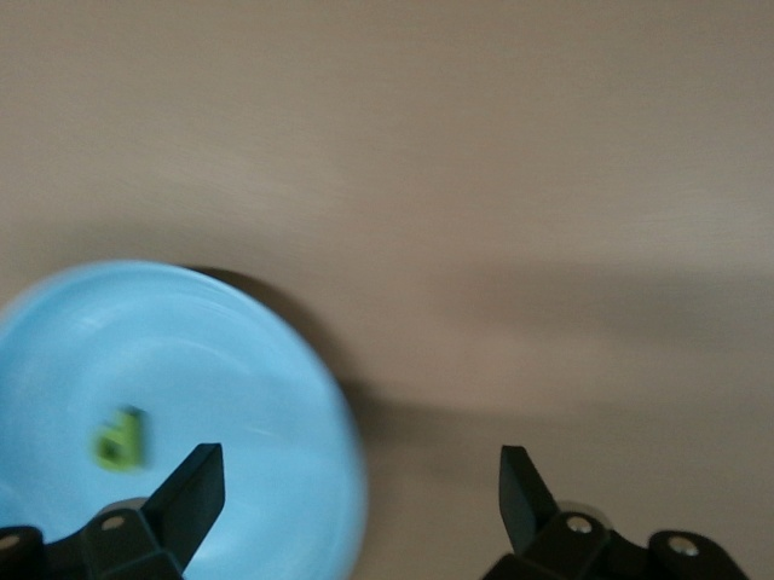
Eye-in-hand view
What are the camera-frame x, y, z coordinates of the small chunky green toy letter, in m? The axes are x right, y down, z forward. -> (-0.136, 0.073, 0.233)
